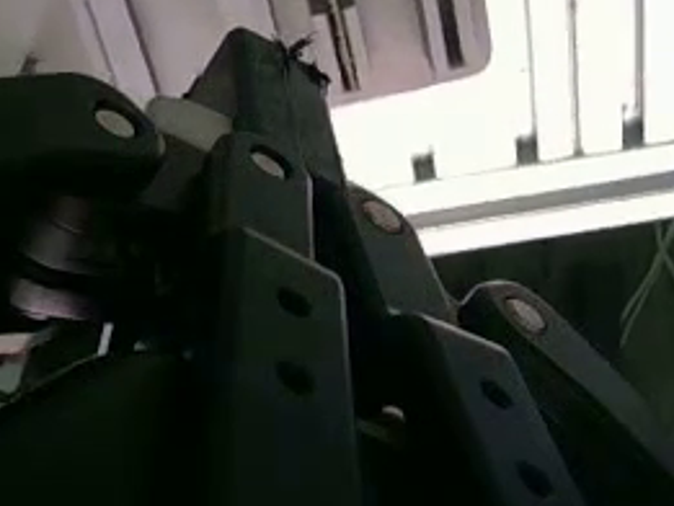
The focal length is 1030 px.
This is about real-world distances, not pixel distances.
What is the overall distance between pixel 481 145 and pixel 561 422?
0.30m

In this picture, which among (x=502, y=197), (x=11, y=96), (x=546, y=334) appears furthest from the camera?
(x=502, y=197)

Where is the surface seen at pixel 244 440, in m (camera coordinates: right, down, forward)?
(-0.007, 0.013, 0.075)

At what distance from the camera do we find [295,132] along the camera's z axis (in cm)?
14.1

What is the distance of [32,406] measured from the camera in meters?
0.08

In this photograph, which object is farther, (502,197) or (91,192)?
(502,197)

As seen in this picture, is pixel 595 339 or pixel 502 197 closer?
pixel 502 197

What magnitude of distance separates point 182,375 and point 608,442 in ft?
0.15

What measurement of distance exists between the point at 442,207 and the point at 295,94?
272mm

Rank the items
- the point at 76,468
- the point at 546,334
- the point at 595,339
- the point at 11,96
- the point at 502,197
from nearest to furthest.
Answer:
1. the point at 76,468
2. the point at 11,96
3. the point at 546,334
4. the point at 502,197
5. the point at 595,339

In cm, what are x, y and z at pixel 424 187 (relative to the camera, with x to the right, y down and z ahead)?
(3.4, -2.7, 41.4)

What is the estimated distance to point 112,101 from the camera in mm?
112

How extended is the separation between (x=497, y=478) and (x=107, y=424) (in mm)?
31

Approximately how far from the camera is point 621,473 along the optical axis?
10.9 centimetres

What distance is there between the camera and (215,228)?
0.336 feet

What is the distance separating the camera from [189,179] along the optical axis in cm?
11.7

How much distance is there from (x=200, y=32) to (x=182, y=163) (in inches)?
9.70

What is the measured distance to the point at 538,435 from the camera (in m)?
0.10

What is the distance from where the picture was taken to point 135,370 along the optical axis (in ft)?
0.28

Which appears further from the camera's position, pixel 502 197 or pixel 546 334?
pixel 502 197

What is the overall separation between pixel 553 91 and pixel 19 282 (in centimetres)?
31.7

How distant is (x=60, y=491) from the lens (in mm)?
72

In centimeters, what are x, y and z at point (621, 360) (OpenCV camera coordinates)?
(40.9, 15.2, 159.3)
